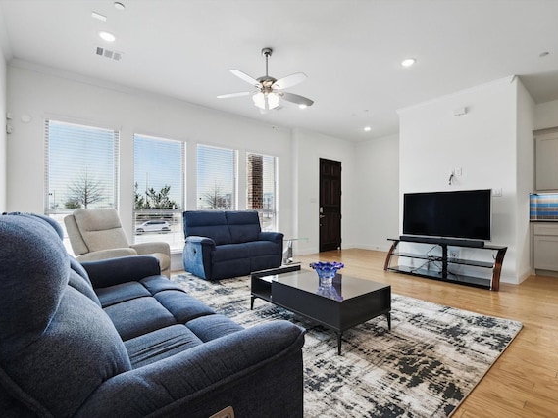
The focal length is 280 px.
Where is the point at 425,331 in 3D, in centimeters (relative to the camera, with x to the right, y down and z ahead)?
(128, 107, 244)

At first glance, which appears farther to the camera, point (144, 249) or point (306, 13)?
point (144, 249)

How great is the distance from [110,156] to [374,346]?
4.39 meters

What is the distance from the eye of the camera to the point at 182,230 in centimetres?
506

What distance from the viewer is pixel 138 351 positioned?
4.12ft

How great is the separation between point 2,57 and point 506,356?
5756mm

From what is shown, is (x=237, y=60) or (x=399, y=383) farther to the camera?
(x=237, y=60)

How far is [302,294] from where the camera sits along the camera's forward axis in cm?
236

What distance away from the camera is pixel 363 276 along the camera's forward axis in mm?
4395

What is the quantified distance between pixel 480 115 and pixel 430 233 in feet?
6.39

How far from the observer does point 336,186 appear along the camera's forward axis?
7.50 metres

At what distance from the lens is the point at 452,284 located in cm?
402

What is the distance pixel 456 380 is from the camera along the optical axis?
1.76m

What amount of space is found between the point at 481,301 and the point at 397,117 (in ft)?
12.5

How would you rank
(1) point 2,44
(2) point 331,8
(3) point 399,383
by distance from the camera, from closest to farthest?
1. (3) point 399,383
2. (2) point 331,8
3. (1) point 2,44

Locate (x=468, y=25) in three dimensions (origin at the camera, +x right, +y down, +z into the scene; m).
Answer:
(1.92, -1.85, 2.81)

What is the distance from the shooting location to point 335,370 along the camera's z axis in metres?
1.88

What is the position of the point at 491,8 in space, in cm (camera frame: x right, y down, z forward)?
(197, -185, 255)

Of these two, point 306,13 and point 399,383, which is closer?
point 399,383

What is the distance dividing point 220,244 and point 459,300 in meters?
3.45

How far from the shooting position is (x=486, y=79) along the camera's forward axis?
398 centimetres

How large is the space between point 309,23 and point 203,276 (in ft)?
11.3

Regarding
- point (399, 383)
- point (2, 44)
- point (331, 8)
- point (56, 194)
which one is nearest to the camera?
point (399, 383)
